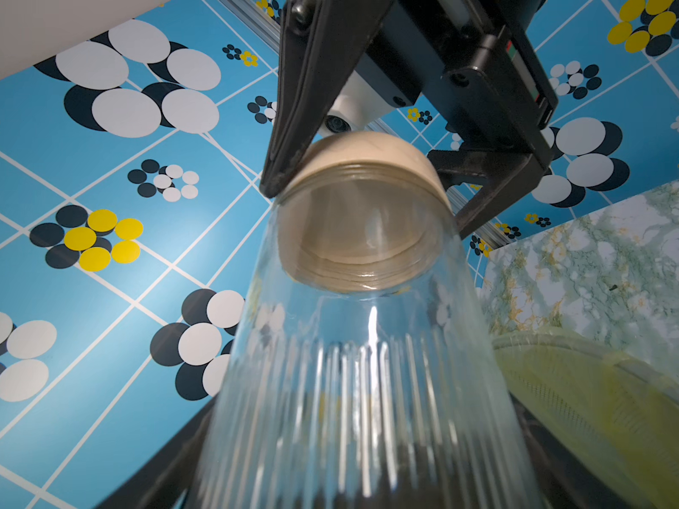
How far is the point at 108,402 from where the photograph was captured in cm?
38.2

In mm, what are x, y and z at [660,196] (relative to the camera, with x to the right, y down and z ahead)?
(568, -96, 461)

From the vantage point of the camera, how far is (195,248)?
1.555 ft

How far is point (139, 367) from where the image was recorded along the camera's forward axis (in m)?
0.40

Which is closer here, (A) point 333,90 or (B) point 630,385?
(A) point 333,90

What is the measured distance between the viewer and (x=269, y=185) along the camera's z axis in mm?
104

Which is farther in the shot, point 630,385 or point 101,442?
point 101,442

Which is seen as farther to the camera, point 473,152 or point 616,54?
point 616,54

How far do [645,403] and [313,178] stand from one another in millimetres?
235

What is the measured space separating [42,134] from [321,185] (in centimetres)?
54.8

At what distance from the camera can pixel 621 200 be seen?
0.52 metres

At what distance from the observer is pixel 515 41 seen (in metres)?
0.09

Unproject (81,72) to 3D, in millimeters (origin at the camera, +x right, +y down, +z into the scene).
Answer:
(-410, -272, 468)

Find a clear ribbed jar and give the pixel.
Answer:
(360,375)

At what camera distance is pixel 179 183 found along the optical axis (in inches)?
19.30

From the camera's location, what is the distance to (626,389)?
175 mm

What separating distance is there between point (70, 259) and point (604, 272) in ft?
2.72

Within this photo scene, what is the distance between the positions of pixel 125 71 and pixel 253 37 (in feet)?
0.90
